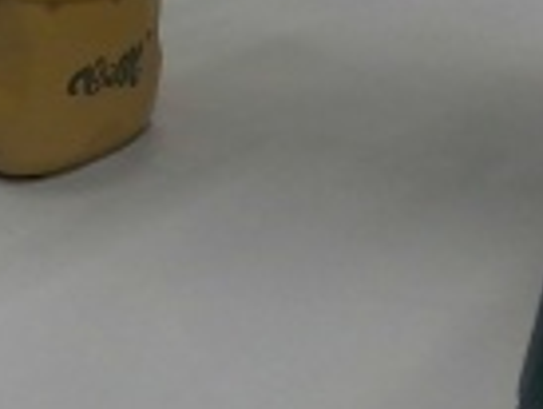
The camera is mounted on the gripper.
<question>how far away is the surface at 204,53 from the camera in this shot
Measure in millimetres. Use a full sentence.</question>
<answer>The surface at 204,53 appears at a camera distance of 383mm.</answer>
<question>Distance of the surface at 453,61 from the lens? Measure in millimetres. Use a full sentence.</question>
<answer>The distance between the lens and the surface at 453,61 is 404mm.</answer>
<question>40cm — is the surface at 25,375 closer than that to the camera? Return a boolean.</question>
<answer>true</answer>
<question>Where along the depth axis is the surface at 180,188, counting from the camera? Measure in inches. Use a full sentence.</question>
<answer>From where the picture was taken, the surface at 180,188 is about 11.3in away.</answer>
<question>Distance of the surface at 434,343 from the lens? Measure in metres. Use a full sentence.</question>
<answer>From the lens, the surface at 434,343 is about 0.240m away.</answer>
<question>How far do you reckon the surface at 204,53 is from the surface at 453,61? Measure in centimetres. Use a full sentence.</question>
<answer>Measured in 3D, the distance from the surface at 204,53 to the surface at 453,61 is 10.6cm.</answer>
